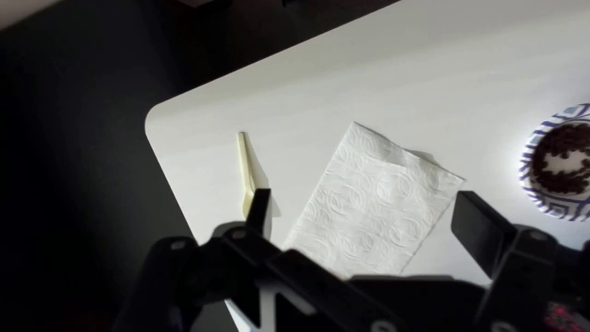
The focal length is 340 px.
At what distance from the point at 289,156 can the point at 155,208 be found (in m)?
0.54

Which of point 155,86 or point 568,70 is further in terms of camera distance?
point 155,86

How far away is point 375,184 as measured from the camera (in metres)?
0.50

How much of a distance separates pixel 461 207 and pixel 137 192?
896mm

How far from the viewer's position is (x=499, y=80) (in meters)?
0.44

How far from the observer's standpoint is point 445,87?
1.485 feet

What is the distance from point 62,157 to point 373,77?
874 millimetres

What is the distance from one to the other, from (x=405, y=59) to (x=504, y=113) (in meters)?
0.15

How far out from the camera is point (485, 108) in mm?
450

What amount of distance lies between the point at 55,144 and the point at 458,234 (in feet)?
3.45

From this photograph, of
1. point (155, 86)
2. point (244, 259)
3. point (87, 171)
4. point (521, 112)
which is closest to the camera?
point (244, 259)

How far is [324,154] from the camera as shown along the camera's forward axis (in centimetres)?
50.7

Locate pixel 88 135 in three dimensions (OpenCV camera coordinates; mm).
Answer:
(-545, -82, 883)

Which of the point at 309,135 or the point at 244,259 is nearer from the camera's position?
the point at 244,259

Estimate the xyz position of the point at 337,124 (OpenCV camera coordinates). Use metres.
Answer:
(0.057, -0.063, 0.492)

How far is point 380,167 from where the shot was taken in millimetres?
493

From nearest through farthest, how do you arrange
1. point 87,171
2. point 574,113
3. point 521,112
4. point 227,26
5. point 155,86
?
1. point 574,113
2. point 521,112
3. point 155,86
4. point 87,171
5. point 227,26

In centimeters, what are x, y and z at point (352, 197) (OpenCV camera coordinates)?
(8.4, 4.5, 51.5)

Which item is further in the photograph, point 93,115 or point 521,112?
point 93,115

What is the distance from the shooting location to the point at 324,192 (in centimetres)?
52.2

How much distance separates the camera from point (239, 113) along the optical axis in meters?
0.52

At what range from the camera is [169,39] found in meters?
0.79

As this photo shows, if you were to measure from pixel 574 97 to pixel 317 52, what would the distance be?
13.10 inches
